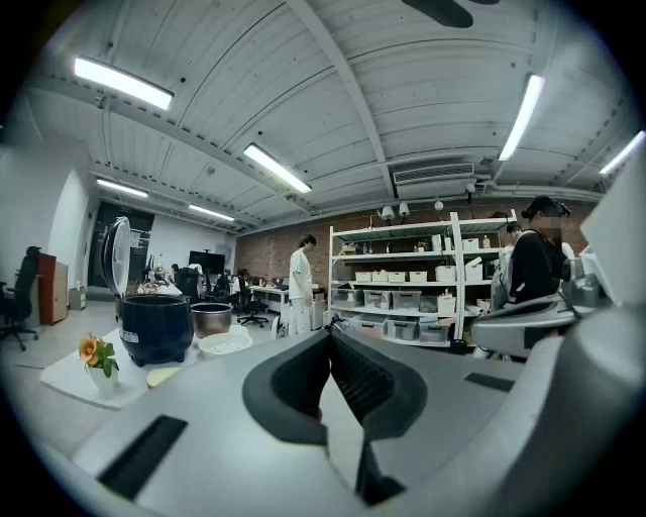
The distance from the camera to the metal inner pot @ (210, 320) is 0.6 meters.
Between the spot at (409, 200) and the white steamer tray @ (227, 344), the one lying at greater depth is the spot at (409, 200).
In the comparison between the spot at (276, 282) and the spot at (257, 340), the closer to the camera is the spot at (257, 340).
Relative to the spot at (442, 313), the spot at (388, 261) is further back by 0.9 meters.
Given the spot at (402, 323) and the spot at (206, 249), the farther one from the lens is the spot at (206, 249).
